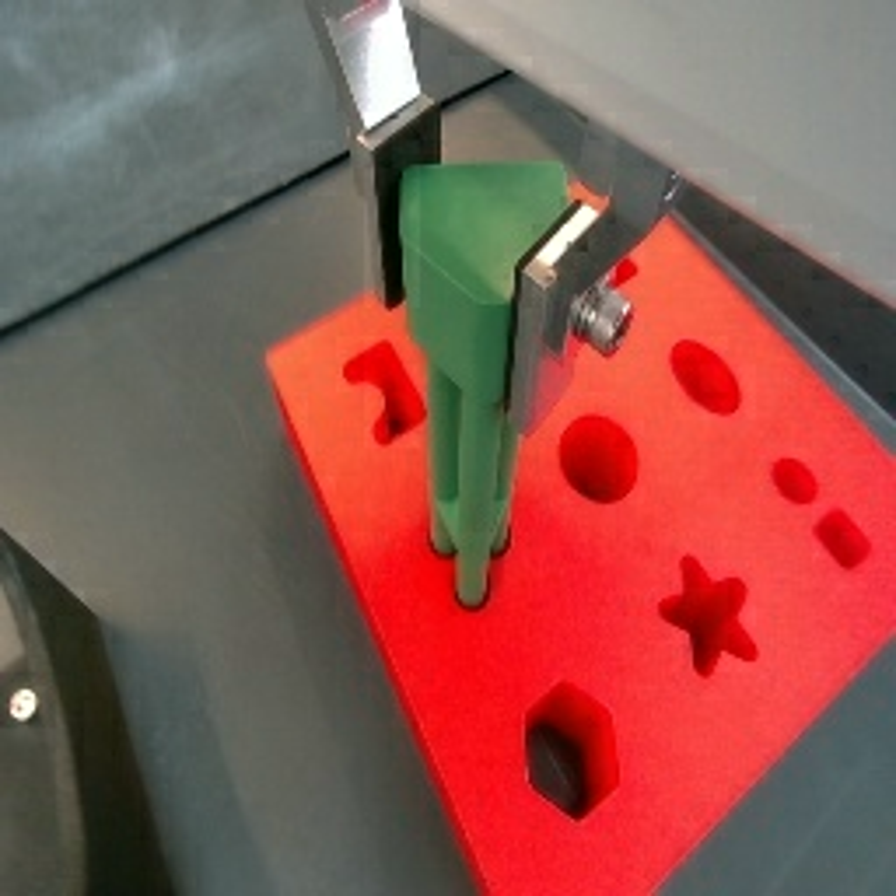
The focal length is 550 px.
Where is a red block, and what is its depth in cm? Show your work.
Location: (698, 565)
Edges: (382, 646), (872, 440)
Apparent size = √((872 - 382)² + (646 - 440)²) = 532 px
Real size ≈ 23.1 cm
Depth = focal length × real size / apparent size = 550 × 23.1 / 532 = 23.9 cm
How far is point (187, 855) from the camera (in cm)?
22.0
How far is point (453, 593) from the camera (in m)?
0.215
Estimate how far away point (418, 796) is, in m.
0.230
